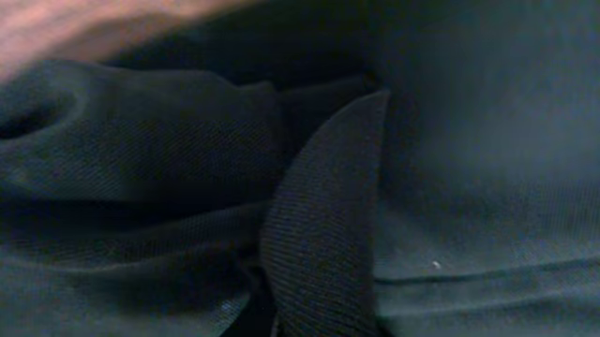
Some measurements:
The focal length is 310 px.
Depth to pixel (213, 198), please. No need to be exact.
11 cm
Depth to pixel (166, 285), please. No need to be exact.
12 cm
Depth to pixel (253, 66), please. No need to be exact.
12 cm
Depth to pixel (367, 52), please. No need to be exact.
11 cm
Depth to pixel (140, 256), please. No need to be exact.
11 cm
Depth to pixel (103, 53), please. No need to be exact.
12 cm
